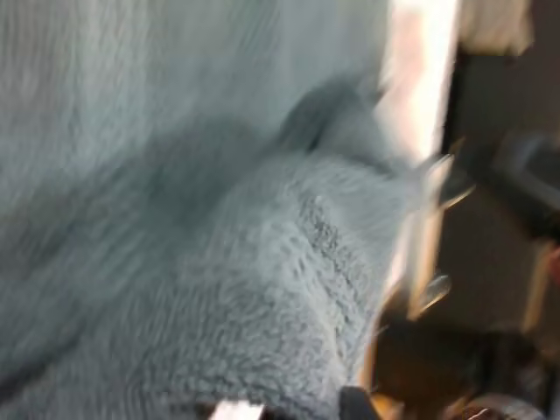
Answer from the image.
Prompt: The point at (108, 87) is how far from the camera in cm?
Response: Roughly 9.9 cm.

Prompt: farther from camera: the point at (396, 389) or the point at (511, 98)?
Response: The point at (511, 98).

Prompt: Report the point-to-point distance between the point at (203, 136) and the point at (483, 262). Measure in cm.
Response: Roughly 120.9 cm.

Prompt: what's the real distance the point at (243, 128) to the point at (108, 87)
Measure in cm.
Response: Roughly 4.8 cm.

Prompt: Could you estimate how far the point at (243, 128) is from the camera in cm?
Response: Roughly 14.3 cm.

